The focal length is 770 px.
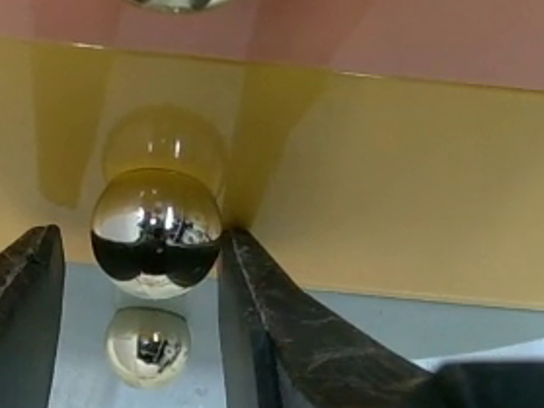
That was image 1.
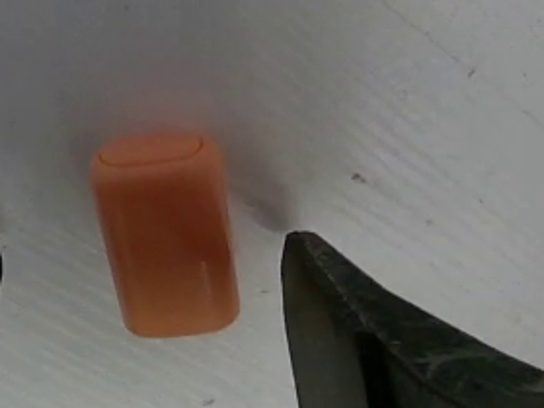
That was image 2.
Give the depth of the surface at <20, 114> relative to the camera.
I'd say 13.9 cm.
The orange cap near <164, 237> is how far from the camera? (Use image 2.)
Close to 13.6 cm.
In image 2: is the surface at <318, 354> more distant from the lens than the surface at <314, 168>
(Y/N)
N
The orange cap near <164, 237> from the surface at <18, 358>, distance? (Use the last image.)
Looks like 6.2 cm.
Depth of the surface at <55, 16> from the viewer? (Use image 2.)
Maybe 12.9 cm.
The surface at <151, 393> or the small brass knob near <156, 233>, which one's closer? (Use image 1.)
The small brass knob near <156, 233> is nearer.
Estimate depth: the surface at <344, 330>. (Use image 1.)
9.6 cm from the camera.
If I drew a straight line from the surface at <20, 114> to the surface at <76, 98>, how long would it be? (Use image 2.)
About 1.1 cm, straight-line.
